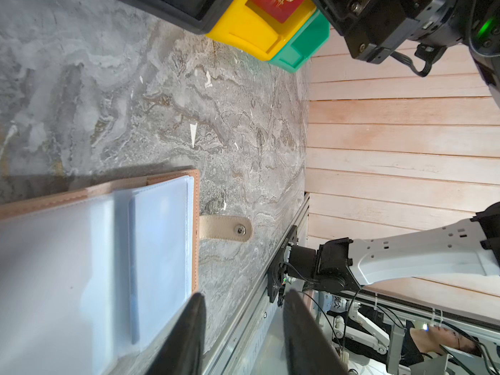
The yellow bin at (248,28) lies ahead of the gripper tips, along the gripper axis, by 155 mm.
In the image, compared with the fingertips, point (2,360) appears lower.
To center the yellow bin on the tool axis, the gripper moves 6 mm right and 93 mm up.
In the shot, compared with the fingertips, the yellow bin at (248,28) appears higher.
